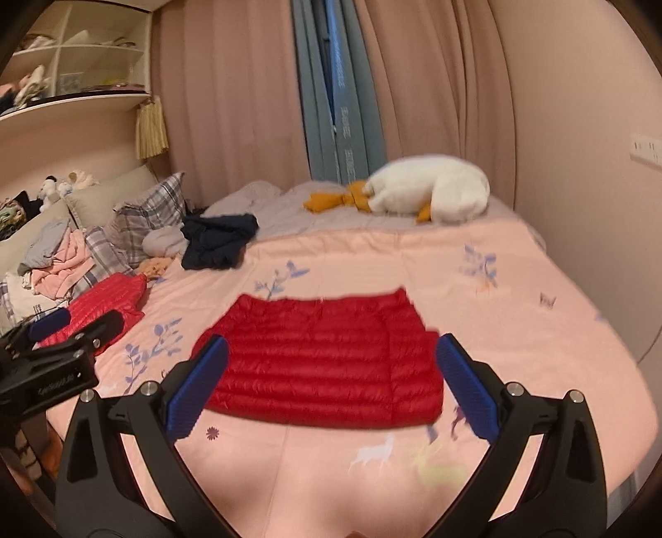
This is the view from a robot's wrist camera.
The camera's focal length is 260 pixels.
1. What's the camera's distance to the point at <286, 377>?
The point at <286, 377> sits 340 millimeters from the camera.
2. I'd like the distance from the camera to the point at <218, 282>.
In this image, the depth of the point at <218, 282> is roughly 772 millimeters.
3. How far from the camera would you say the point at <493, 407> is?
The camera is separated from the point at <493, 407> by 60 millimeters.
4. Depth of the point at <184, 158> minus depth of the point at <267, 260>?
The point at <184, 158> is more remote from the camera than the point at <267, 260> by 581 millimeters.
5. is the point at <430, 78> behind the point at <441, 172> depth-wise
yes
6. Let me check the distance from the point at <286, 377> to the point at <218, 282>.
As the crow flies, the point at <286, 377> to the point at <218, 282> is 538 millimeters.
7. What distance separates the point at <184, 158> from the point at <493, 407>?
A straight line from the point at <184, 158> to the point at <493, 407> would be 1911 millimeters long.
